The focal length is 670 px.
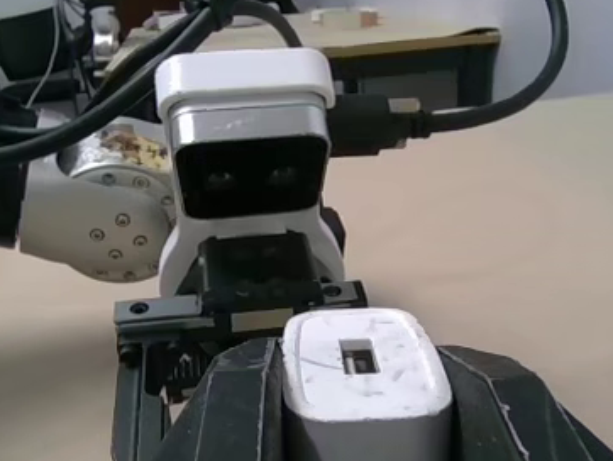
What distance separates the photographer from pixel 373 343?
95mm

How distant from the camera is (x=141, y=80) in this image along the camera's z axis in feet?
0.622

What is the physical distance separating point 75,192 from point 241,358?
0.195 metres

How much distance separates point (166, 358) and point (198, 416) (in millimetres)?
129

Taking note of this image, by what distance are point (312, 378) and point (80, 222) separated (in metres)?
0.203

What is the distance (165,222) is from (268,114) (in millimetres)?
111

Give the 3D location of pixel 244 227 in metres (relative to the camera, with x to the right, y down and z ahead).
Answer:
(-0.020, 0.000, 0.216)

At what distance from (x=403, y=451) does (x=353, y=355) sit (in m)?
0.017

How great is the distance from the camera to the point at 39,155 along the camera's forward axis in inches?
7.63

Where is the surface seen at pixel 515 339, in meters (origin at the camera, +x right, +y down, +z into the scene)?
(0.094, 0.049, 0.298)

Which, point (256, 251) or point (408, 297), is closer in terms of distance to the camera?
point (256, 251)

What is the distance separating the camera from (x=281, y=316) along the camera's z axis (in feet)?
0.651

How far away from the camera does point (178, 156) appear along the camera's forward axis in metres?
0.183

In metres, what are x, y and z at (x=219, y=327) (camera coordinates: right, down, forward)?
(-0.026, 0.029, 0.196)

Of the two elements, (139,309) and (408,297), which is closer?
(139,309)

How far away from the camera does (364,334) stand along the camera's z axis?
0.317ft

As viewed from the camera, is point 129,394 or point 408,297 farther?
point 408,297

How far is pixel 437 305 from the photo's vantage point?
334 millimetres

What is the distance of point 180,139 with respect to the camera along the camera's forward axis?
0.587ft

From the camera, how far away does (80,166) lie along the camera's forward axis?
262mm
